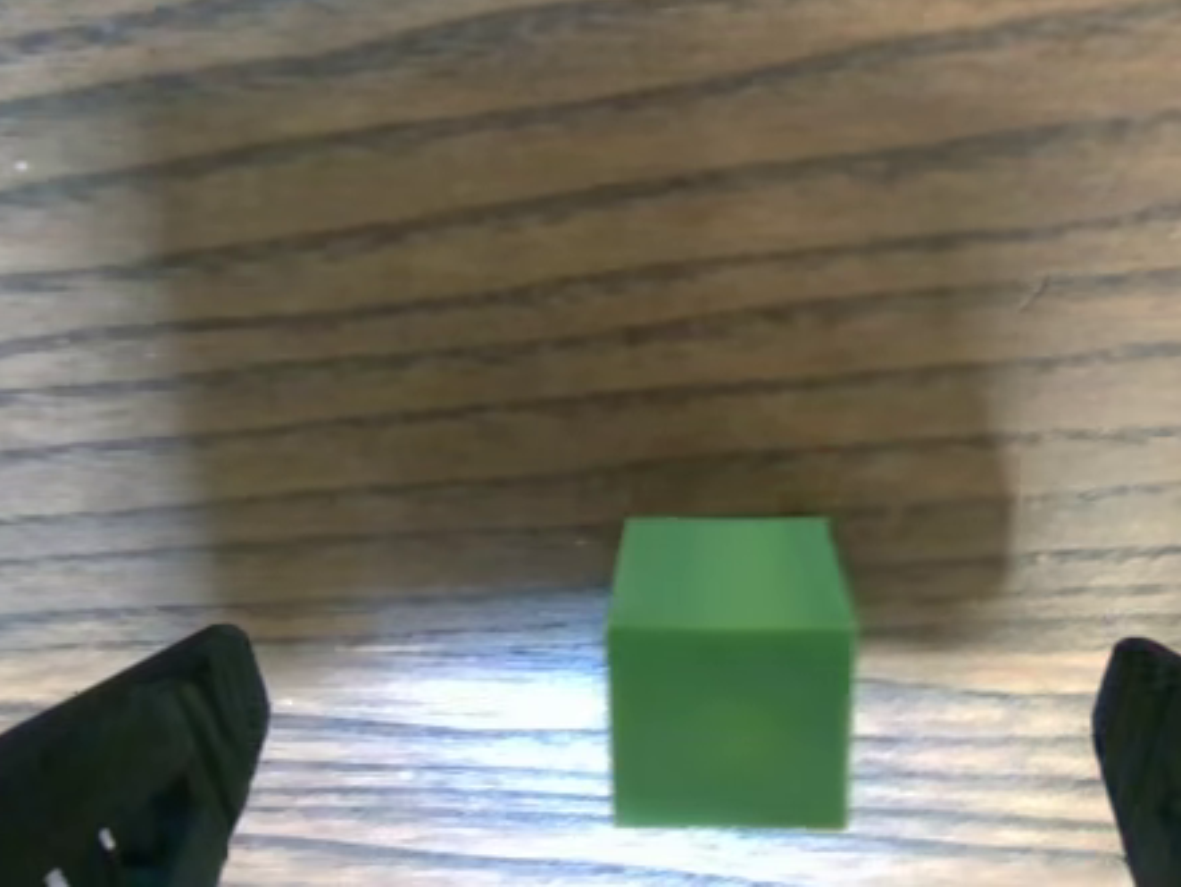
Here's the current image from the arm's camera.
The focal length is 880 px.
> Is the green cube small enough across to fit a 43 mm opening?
yes
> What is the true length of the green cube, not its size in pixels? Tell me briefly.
About 35 mm.
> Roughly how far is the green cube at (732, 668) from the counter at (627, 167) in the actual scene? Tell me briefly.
Around 58 mm, point to point.
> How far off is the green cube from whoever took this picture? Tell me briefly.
89 mm from the camera.
